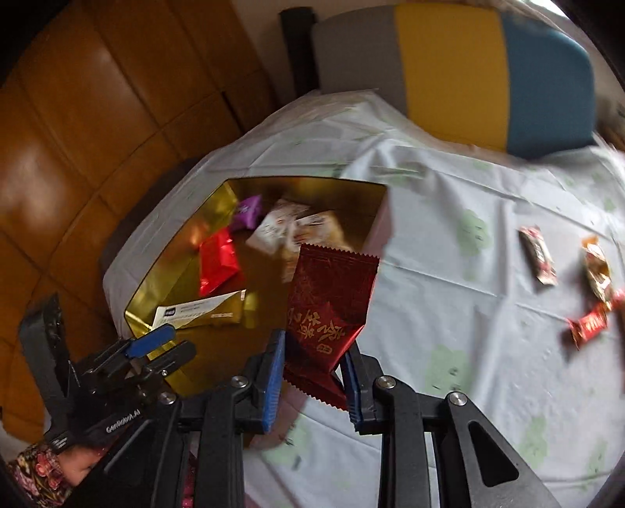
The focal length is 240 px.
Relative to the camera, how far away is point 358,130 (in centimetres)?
44.1

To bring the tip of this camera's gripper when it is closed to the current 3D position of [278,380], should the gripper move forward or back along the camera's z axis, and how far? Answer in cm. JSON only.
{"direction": "back", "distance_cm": 4.1}

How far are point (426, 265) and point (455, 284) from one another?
0.118 feet

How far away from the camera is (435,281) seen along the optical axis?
215 millimetres

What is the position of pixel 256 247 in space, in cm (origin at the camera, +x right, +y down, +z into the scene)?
(-6.9, -3.3, 30.4)

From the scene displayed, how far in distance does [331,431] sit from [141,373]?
0.158m

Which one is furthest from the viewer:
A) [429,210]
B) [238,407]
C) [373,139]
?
[373,139]

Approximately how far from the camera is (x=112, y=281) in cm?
44.9

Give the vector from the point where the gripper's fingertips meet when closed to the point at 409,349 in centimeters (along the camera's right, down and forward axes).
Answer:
(8.4, 2.9, 6.0)

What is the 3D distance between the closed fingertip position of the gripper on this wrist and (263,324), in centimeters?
12.7

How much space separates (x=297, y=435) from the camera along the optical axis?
0.170m

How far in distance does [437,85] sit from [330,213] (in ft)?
2.456

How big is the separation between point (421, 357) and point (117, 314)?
524 mm

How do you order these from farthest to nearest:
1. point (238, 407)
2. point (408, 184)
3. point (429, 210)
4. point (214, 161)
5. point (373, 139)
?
point (214, 161), point (373, 139), point (408, 184), point (429, 210), point (238, 407)

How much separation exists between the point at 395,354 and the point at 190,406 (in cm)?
17.1

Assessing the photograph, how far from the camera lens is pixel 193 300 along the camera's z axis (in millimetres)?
298

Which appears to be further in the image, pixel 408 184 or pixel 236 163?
pixel 236 163

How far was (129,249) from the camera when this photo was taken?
50.1 cm

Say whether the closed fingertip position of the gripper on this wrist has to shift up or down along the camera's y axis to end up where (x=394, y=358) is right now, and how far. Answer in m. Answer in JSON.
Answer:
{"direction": "down", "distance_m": 0.037}

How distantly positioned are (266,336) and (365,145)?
36.2 centimetres

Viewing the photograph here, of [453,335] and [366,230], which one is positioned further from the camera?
[366,230]

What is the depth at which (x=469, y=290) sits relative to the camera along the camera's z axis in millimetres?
198

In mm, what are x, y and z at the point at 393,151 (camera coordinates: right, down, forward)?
(139, -203, 349)

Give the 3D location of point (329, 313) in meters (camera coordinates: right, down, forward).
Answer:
(0.008, 0.017, 0.101)

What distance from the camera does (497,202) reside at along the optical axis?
0.238 meters

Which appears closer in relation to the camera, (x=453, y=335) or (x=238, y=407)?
(x=238, y=407)

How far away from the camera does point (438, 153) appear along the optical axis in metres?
0.323
